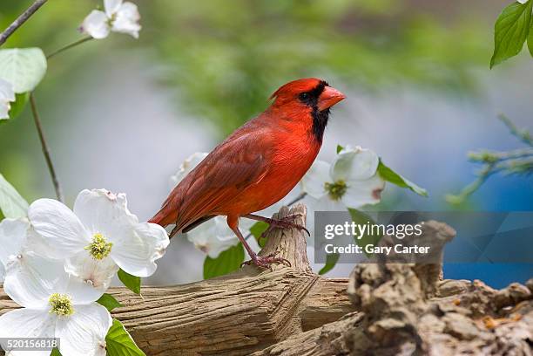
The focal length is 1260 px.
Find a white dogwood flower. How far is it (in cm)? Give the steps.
Pixel: (99, 236)
Edge pixels: (28, 215), (162, 256)
Size in the image = sqrt((162 - 28)^2 + (256 - 215)^2) = 140 px
Physical size ≈ 9.1 cm
Depth = focal length * physical size / size in the image = 1260 * 9.1 / 140 = 81.9 cm
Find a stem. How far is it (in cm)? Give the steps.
Pixel: (45, 149)
Edge pixels: (30, 94), (61, 201)
Size in the image = sqrt((61 - 30)^2 + (201 - 94)^2) = 111 px
Physical size ≈ 8.7 cm
Depth = focal length * physical size / size in the image = 1260 * 8.7 / 111 = 98.8 cm
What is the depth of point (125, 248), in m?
0.814
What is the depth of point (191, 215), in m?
0.962
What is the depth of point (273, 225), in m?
0.968
